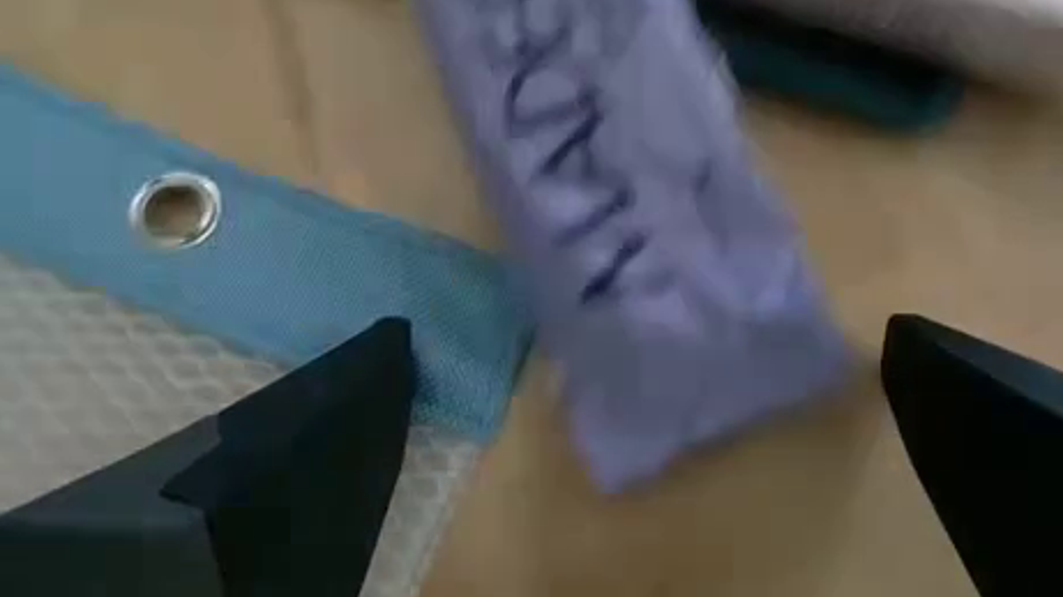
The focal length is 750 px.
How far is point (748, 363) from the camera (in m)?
0.10
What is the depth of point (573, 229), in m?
0.09
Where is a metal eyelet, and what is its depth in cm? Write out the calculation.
Position in the image: (171, 210)
Edge pixels: (132, 209), (220, 209)
Size in pixels = 220 − 132 = 88 px
Actual size ≈ 1.3 cm
Distance from the camera = focal length × actual size ÷ size in pixels = 750 × 1.3 ÷ 88 = 11.1 cm
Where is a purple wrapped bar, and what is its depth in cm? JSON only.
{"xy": [609, 201], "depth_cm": 9.0}
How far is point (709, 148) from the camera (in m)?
0.09
